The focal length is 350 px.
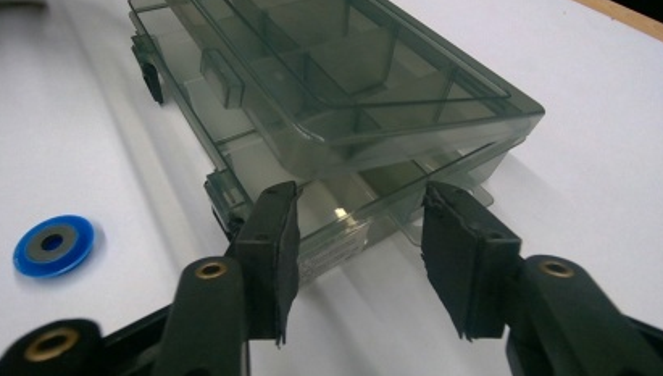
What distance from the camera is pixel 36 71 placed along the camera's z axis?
0.220 m

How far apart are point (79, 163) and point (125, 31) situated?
131 mm

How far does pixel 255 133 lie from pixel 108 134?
0.263 ft

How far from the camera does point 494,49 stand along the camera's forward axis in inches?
10.94

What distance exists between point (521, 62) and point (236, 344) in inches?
11.70

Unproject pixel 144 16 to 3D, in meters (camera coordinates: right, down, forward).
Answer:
(-0.114, -0.104, 0.211)

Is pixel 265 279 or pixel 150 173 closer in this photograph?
pixel 265 279

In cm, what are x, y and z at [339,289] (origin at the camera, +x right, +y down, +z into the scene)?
(0.3, 4.3, 14.9)

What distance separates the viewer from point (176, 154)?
0.615 feet

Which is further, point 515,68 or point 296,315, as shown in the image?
point 515,68

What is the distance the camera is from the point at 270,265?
7.0cm

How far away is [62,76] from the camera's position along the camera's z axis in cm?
22.0

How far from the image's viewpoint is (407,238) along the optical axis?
0.545 ft

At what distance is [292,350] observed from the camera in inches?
5.21

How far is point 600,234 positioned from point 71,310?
241 mm

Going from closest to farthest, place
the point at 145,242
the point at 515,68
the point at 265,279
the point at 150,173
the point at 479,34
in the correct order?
the point at 265,279 < the point at 145,242 < the point at 150,173 < the point at 515,68 < the point at 479,34

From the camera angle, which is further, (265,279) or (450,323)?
(450,323)

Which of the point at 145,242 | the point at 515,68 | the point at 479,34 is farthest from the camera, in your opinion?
the point at 479,34

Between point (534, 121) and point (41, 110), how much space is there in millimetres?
262

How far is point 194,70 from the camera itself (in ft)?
0.676

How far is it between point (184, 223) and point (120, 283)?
0.115ft

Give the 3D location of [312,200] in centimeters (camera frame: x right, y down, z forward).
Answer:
(-1.0, 0.6, 17.3)

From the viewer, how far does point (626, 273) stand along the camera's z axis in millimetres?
163
